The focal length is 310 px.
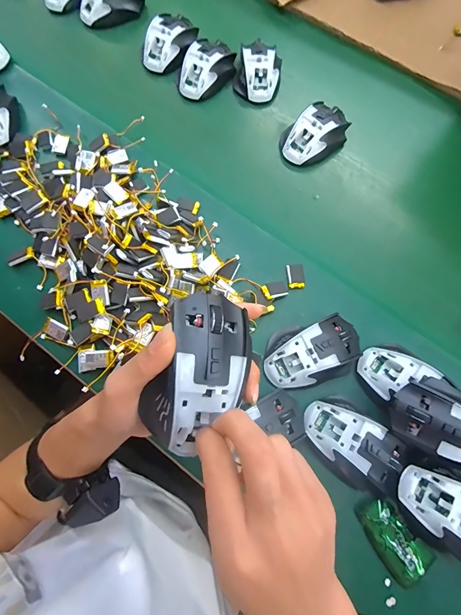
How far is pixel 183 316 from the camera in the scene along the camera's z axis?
21.7 cm

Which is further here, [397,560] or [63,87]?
[63,87]

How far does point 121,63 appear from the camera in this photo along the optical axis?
59.0 centimetres

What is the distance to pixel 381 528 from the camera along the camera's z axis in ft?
1.079

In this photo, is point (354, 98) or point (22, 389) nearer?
point (354, 98)

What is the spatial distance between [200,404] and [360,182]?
16.71 inches

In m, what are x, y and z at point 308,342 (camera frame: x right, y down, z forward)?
(0.089, 0.039, 0.354)

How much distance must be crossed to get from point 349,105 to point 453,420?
49.1 cm

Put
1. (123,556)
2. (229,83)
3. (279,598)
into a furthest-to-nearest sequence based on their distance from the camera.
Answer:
1. (229,83)
2. (123,556)
3. (279,598)

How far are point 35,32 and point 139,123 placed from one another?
35.6cm

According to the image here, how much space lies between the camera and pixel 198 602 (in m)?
0.344

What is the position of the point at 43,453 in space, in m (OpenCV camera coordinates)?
(-0.178, 0.139, 0.296)

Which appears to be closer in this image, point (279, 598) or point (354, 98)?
point (279, 598)

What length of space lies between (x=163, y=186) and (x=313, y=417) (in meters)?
0.358

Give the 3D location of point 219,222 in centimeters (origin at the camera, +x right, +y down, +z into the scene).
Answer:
(-1.5, -11.8, 43.4)

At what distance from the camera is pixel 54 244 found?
0.402 m

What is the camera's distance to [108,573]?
0.294 m

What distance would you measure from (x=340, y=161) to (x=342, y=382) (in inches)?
13.20

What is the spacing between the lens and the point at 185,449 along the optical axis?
0.222m

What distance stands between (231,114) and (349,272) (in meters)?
0.318

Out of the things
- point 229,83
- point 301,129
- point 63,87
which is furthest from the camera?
point 63,87

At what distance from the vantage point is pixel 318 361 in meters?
0.348

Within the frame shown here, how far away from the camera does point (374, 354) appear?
1.227ft
